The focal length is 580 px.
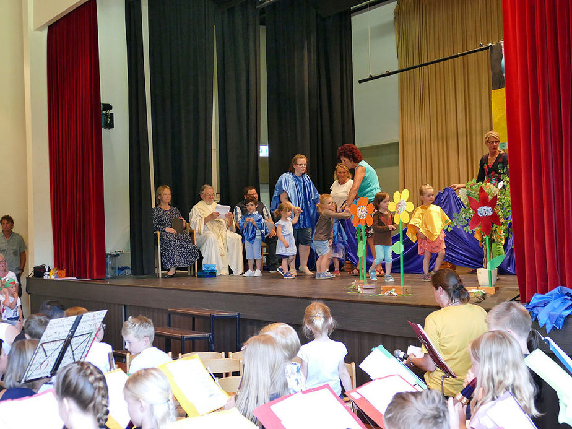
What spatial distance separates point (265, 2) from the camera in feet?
30.9

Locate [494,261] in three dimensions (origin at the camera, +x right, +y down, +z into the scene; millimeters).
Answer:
(1584, 358, 4387)

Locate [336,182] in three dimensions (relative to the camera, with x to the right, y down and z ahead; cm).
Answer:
(66, -42, 759)

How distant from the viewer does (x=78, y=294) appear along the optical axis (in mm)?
7703

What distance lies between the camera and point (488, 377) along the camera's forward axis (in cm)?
212

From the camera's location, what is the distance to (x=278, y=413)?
1887mm

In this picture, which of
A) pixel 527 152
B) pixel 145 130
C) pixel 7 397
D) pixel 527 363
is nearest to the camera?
pixel 527 363

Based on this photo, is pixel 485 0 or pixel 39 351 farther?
pixel 485 0

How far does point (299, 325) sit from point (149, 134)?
550cm

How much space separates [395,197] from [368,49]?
7791mm

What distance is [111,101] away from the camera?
9.05 meters

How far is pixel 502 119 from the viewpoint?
26.9 feet

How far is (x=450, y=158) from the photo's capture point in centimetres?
1055

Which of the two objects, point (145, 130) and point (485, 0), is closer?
point (145, 130)

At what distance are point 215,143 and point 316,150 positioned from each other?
1748mm

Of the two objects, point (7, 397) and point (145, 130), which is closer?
point (7, 397)

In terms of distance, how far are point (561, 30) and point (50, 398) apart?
10.7 feet

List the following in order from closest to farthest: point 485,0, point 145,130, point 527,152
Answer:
1. point 527,152
2. point 145,130
3. point 485,0

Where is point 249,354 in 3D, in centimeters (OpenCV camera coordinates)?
(-15, 57, 237)

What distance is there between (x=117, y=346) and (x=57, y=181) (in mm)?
3226

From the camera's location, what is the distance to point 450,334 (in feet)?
10.00

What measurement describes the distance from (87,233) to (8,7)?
3925 mm

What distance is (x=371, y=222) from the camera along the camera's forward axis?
17.0 ft
